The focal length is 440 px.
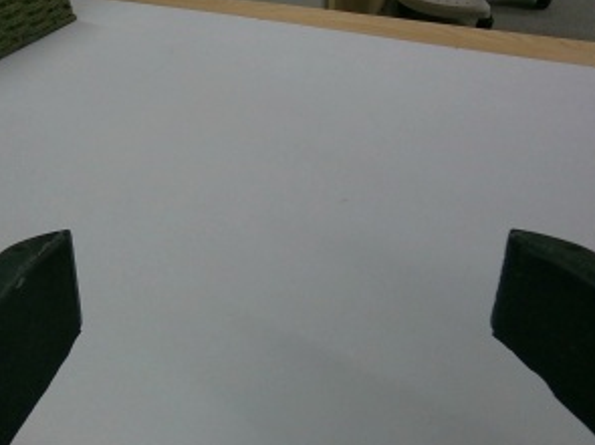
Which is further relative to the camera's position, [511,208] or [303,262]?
[511,208]

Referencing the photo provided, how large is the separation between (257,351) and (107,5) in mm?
517

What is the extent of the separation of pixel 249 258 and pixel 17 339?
17.2 centimetres

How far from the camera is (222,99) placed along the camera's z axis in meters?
0.353

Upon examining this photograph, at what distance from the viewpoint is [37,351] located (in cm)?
7.2

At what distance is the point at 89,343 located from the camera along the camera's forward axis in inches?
7.94

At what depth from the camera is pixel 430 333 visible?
0.206 m

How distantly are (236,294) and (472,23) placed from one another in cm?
183.6

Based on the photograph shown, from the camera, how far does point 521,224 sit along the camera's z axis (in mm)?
252

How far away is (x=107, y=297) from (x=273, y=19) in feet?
1.321

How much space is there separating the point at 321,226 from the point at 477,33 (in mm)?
323

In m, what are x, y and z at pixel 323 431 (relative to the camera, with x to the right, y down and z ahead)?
(0.010, 0.083, 0.176)

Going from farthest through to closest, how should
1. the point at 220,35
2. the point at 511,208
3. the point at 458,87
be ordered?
the point at 220,35 → the point at 458,87 → the point at 511,208

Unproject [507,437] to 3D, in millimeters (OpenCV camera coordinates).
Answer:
(78, 81, 176)

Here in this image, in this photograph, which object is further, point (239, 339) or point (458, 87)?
point (458, 87)

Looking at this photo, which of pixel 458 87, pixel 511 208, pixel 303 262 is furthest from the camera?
pixel 458 87

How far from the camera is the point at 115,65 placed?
40.5 centimetres

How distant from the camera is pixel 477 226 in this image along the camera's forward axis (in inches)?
9.89

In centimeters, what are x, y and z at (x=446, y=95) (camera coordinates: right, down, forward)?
(11.1, -9.6, 34.4)

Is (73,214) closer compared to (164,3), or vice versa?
(73,214)

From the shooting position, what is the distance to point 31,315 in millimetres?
70

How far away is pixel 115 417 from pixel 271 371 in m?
0.069

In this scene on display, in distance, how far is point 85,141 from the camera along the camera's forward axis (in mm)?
318
